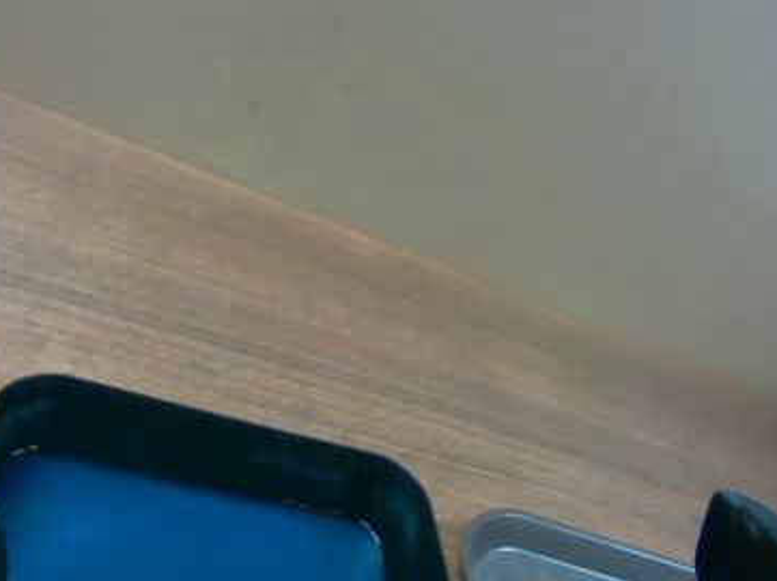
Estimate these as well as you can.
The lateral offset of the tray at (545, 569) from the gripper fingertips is 102 mm to the right.
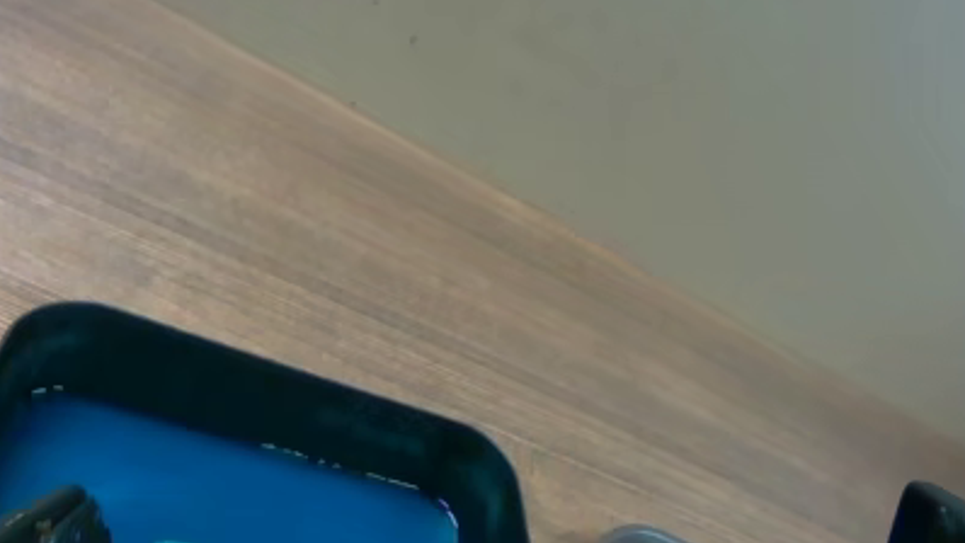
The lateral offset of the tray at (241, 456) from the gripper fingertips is 96 mm to the left.
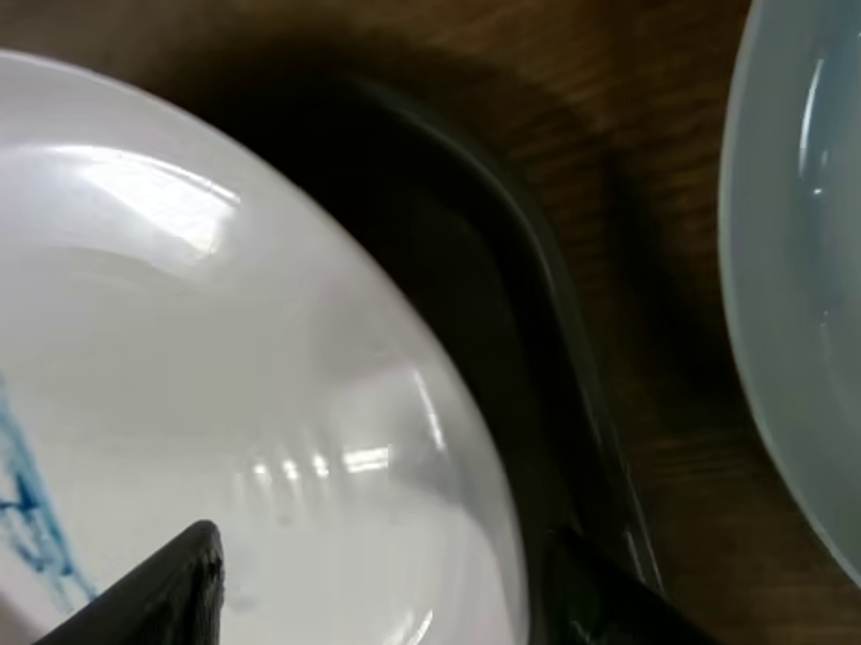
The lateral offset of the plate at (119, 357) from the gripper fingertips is 59 mm to the left.
